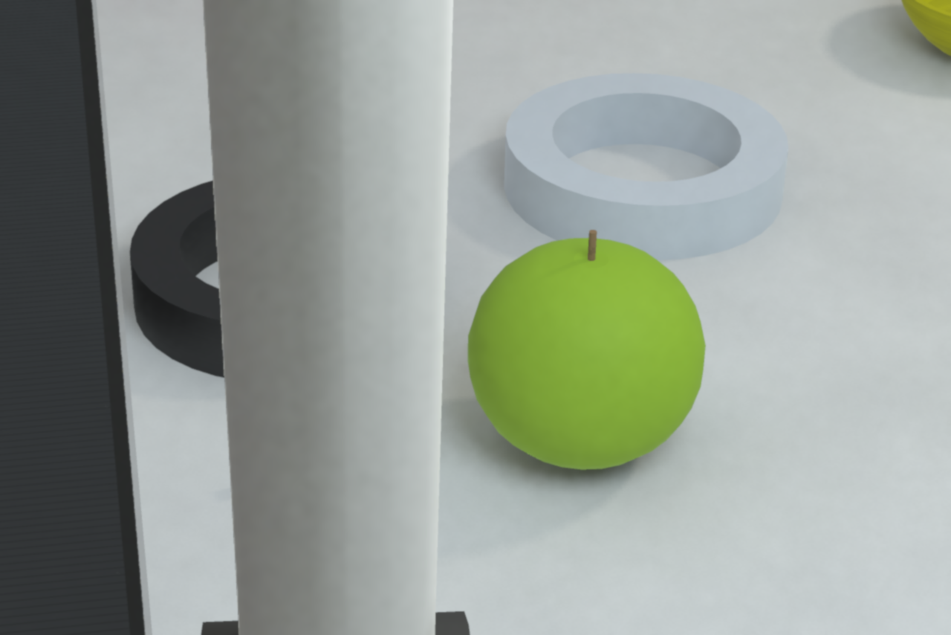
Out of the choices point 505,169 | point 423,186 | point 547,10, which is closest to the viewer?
point 423,186

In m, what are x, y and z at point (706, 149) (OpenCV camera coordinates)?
(0.096, -0.070, 0.899)

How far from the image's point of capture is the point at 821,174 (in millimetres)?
893

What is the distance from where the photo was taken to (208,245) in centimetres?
81.7

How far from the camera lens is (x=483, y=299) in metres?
0.705

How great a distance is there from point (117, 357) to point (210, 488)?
853 millimetres

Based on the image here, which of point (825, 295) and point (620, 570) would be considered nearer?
point (620, 570)

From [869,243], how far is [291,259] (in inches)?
20.30

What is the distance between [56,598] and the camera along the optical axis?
1.869 meters

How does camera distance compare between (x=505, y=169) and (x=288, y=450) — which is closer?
(x=288, y=450)

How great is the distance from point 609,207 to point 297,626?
16.54 inches

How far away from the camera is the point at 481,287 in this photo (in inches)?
32.00

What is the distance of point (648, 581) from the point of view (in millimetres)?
669

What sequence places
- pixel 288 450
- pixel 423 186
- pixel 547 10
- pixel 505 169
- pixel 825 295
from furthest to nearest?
pixel 547 10
pixel 505 169
pixel 825 295
pixel 288 450
pixel 423 186

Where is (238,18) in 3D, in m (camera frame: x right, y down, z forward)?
(-0.037, -0.047, 0.340)

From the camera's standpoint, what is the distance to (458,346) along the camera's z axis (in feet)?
2.555

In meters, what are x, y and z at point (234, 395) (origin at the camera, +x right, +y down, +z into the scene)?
(-0.045, 0.014, 0.398)

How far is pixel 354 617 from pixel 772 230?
1.516ft

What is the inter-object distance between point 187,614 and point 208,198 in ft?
0.700

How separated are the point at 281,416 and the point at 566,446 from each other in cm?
30.5

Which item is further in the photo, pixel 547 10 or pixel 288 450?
pixel 547 10

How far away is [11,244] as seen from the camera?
2.368 meters

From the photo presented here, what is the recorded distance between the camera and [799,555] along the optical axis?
2.237 feet
